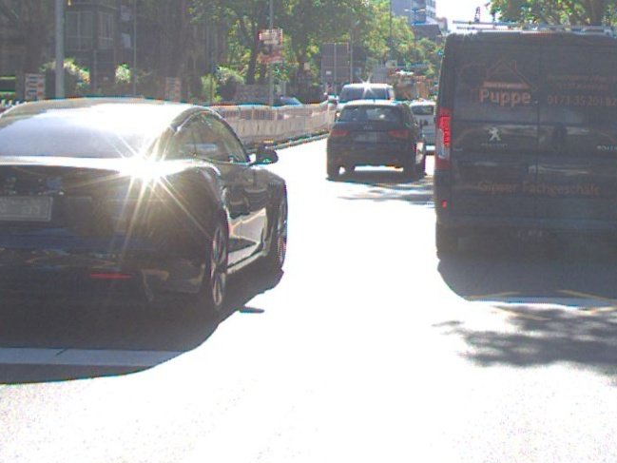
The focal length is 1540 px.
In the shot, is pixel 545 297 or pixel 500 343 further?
pixel 545 297

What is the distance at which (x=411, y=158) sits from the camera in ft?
94.7

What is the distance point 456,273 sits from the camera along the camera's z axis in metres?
13.9

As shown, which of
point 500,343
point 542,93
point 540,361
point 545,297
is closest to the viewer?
point 540,361

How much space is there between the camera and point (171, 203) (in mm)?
9833

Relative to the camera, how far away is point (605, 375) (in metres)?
8.59

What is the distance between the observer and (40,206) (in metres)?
9.59

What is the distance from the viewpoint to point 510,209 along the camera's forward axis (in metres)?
14.6

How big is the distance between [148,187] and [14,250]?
84cm

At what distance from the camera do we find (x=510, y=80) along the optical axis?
47.6ft

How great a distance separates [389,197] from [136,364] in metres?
14.9

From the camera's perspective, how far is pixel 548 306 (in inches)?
449

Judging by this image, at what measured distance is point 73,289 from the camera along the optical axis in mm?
9555

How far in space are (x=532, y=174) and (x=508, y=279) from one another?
5.20ft

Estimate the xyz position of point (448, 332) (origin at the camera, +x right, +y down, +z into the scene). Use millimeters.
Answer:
(917, 636, 10158)

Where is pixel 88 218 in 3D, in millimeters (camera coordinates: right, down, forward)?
(-1296, -88, 9592)

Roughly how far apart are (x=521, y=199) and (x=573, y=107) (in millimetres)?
967

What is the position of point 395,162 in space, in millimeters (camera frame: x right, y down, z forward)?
(1564, -1199, 28266)

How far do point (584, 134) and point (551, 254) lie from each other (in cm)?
169

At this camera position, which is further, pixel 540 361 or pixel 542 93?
pixel 542 93

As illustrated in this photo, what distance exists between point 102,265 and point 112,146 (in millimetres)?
825

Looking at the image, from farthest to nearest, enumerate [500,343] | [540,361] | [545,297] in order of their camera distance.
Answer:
[545,297], [500,343], [540,361]
